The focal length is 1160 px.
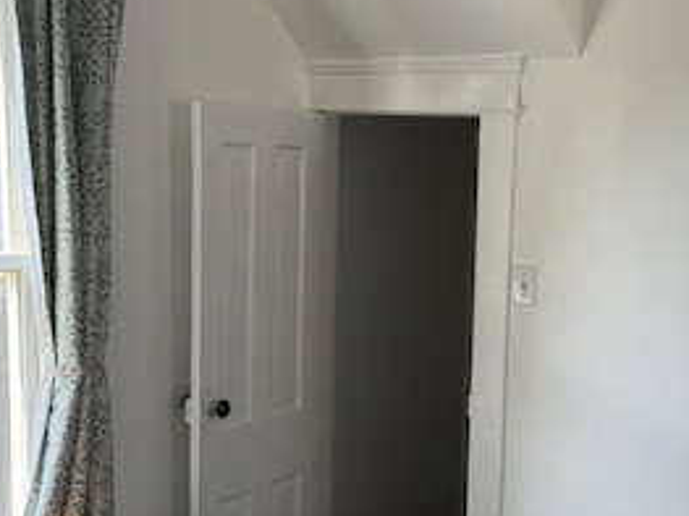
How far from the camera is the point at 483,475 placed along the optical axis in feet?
11.7

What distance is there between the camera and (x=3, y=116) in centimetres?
302

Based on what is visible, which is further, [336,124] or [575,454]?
[336,124]

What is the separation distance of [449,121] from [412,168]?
0.31 m

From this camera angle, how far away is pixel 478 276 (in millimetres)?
3550

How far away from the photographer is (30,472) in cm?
307

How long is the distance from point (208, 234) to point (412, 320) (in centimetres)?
130

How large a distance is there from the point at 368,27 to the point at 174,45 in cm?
60

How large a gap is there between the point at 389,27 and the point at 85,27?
976 millimetres

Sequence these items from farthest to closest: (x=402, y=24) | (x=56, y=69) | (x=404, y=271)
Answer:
(x=404, y=271), (x=402, y=24), (x=56, y=69)

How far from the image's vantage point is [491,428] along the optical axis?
11.6 ft

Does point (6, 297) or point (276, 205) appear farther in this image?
point (276, 205)

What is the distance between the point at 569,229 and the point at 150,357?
4.17 ft

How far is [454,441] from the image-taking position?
15.8 ft

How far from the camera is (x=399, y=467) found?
4485 millimetres

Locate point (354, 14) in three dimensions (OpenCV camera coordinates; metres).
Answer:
(0.04, -0.73, 3.59)

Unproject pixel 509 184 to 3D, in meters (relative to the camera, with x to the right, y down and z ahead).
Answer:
(0.49, -0.22, 3.46)

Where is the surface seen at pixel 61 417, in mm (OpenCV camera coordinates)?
(-724, 413, 2999)

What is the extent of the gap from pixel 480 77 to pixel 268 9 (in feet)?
2.33

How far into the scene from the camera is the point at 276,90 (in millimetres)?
3770

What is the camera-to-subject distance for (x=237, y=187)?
3.51m

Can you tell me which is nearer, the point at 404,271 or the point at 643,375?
the point at 643,375

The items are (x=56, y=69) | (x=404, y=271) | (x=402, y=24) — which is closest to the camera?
(x=56, y=69)
